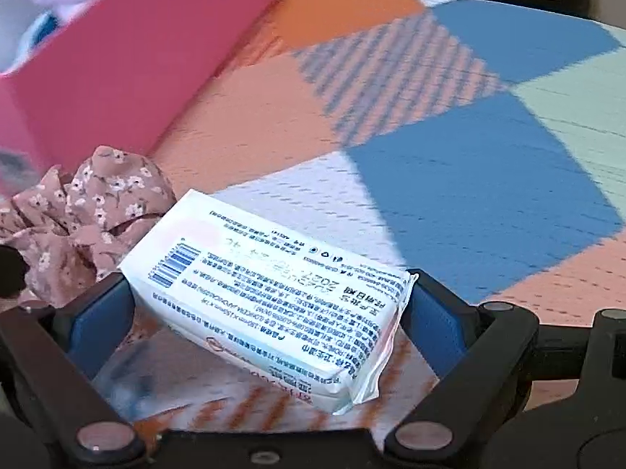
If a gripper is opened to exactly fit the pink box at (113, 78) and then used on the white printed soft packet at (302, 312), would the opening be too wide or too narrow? too wide
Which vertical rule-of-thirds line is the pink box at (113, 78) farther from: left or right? right
